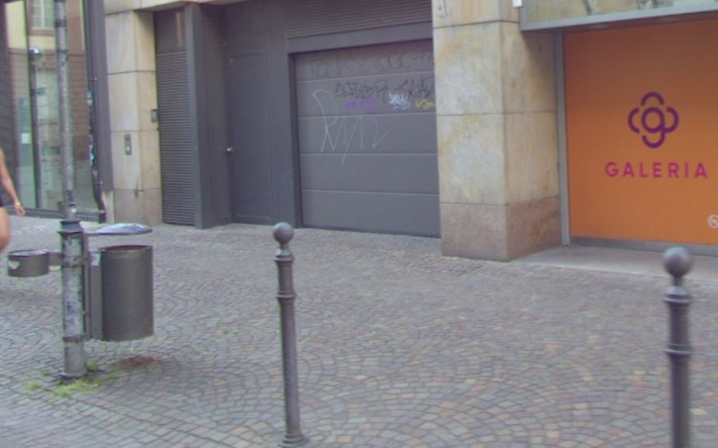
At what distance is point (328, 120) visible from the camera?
10.8m

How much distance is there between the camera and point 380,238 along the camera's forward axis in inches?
394

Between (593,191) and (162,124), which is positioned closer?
(593,191)

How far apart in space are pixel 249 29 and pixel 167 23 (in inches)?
58.8

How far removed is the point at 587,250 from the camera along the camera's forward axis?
28.1 feet

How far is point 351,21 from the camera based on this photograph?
10.1 metres

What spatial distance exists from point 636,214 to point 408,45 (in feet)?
11.0

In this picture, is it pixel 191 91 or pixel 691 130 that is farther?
pixel 191 91

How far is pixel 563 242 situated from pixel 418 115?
2.30 meters

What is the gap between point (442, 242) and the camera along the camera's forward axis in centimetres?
942

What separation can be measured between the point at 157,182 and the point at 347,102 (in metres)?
3.67

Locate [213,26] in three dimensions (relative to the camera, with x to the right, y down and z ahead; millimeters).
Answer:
(-2036, -2720, 11846)

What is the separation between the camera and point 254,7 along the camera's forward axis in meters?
11.5

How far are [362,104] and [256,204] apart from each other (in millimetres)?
2417

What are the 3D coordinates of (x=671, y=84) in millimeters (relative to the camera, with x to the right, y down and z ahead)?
(3075, -1327, 7765)

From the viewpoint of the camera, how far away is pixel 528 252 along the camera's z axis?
330 inches

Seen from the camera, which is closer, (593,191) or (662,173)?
(662,173)

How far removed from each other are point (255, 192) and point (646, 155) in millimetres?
5792

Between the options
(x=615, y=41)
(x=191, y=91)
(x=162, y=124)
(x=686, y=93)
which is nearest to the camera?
(x=686, y=93)

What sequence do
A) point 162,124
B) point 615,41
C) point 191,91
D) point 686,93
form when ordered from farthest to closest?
point 162,124 → point 191,91 → point 615,41 → point 686,93

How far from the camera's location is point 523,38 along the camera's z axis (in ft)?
26.5

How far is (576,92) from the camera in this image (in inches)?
335

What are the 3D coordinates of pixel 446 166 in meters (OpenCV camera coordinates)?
(0.91, -0.57, 8.55)
